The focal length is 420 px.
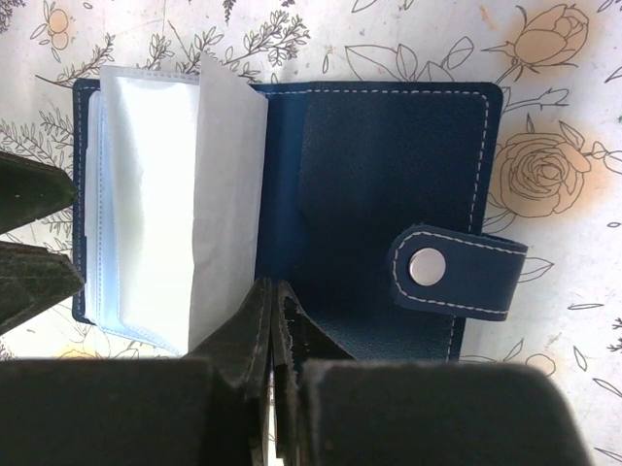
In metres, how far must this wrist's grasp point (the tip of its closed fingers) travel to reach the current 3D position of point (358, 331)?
0.033

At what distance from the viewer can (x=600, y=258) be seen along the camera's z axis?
0.438 feet

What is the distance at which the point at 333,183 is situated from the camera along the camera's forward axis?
14.4 centimetres

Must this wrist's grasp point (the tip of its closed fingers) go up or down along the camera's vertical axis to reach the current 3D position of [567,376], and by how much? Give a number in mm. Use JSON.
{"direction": "down", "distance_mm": 26}

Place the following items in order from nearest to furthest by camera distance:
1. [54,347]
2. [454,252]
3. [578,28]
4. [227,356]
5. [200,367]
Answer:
[200,367] < [227,356] < [454,252] < [578,28] < [54,347]

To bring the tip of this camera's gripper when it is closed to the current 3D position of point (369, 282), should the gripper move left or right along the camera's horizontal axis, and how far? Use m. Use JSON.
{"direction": "right", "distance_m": 0.033}

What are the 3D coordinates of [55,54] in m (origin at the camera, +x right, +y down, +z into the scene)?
(-0.109, -0.076, 0.170)

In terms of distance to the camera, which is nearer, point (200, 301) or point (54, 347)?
point (200, 301)

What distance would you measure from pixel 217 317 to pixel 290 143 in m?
0.065

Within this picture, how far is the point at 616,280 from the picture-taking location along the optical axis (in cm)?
13.3

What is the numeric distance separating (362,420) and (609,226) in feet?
0.436

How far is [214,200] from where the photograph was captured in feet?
0.410

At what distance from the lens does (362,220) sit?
0.143 meters

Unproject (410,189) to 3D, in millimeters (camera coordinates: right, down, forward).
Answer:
(31, -14, 137)

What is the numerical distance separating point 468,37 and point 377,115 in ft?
0.117

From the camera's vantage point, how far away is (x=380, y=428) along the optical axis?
0.101 ft

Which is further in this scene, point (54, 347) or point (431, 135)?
point (54, 347)

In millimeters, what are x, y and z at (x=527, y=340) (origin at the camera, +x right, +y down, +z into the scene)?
(69, 35, 141)

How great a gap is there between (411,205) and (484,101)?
1.46 inches

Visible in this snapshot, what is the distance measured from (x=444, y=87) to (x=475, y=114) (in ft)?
0.042

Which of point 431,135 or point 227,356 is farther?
point 431,135

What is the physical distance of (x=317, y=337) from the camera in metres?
0.092

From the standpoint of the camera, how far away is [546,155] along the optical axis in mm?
134

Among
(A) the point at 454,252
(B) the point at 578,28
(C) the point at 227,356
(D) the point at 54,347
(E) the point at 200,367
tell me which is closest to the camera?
(E) the point at 200,367

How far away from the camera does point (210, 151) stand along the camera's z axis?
0.119m

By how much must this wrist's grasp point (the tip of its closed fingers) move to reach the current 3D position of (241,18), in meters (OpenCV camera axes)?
(-0.011, -0.097, 0.002)

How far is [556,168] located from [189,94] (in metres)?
0.113
